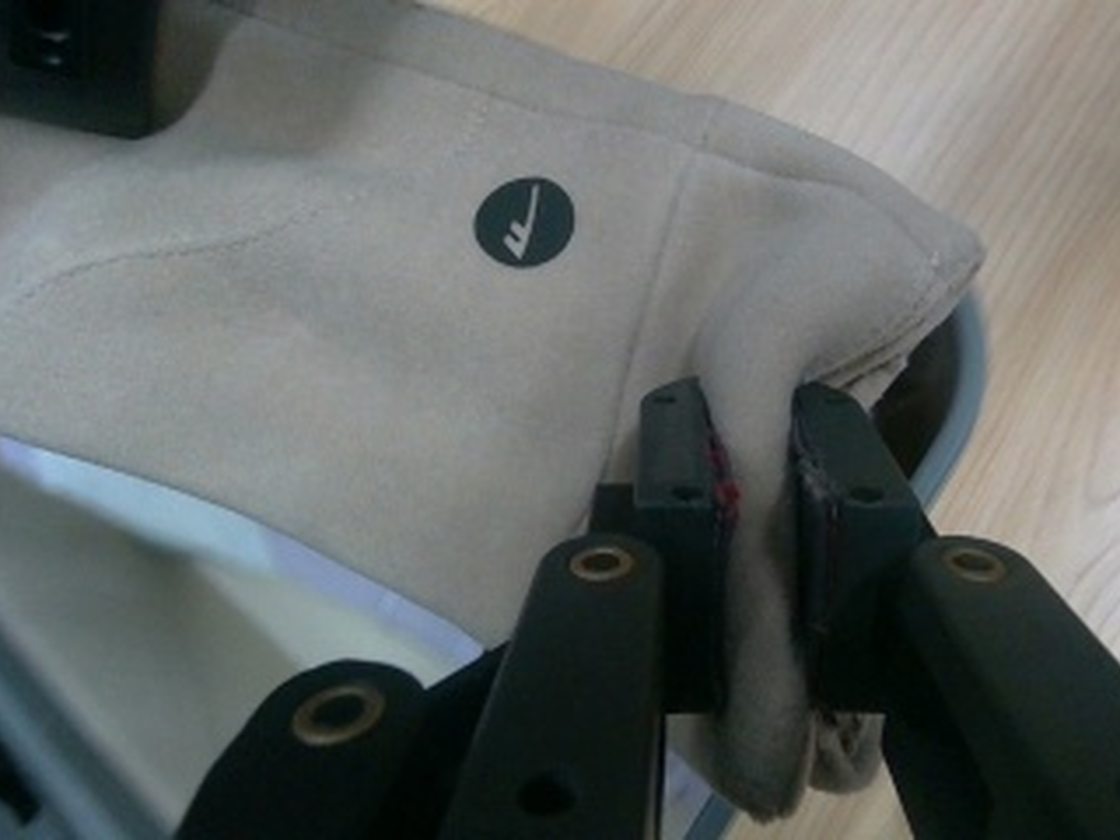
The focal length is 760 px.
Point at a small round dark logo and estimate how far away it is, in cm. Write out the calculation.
Pixel: (526, 218)
Opposite edges: (477, 224), (572, 224)
Size in the image = 572 - 477 = 95 px
Actual size: about 1.6 cm
Depth = focal length * actual size / size in the image = 760 * 1.6 / 95 = 12.8 cm
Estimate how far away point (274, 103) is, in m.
0.142
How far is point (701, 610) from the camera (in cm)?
7.7
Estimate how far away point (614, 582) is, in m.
0.068
